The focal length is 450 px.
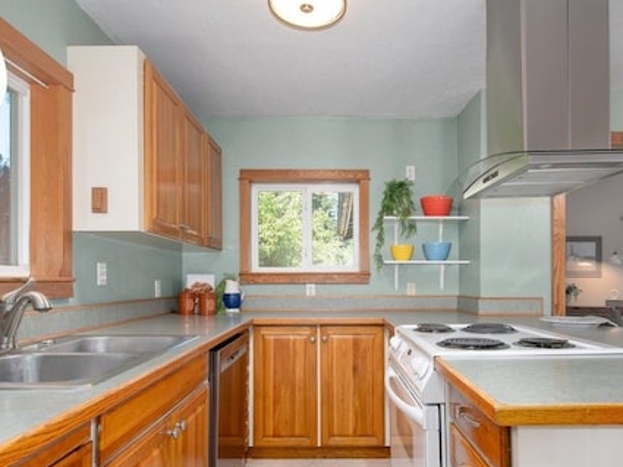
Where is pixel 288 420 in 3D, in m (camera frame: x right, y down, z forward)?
(-0.15, 1.19, 2.80)

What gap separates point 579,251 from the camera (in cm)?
575

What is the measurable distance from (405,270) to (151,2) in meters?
2.34

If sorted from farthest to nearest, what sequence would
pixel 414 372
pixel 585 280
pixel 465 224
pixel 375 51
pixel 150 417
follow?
pixel 585 280 > pixel 465 224 > pixel 375 51 > pixel 414 372 > pixel 150 417

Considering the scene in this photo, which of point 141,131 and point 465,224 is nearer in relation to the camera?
point 141,131

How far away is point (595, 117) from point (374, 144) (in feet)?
6.32

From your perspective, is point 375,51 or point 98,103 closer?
point 98,103

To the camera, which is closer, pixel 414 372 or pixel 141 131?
pixel 414 372

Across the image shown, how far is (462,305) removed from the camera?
128 inches

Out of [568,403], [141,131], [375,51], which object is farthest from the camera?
[375,51]

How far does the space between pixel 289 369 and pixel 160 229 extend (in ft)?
4.14

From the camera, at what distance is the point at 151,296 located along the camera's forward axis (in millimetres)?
2891

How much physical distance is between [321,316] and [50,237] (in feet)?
5.53

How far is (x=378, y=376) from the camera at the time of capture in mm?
2806

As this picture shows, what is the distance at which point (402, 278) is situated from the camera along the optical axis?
11.1 feet

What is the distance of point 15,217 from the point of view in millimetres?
1810

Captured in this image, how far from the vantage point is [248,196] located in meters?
3.47

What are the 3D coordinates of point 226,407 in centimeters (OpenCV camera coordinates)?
(-41, 84, 213)

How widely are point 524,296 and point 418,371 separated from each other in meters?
1.74

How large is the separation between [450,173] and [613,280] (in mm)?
3742

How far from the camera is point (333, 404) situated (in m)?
2.81

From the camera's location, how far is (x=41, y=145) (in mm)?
1871

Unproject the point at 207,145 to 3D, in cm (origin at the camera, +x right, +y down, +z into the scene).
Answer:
(-69, -58, 304)
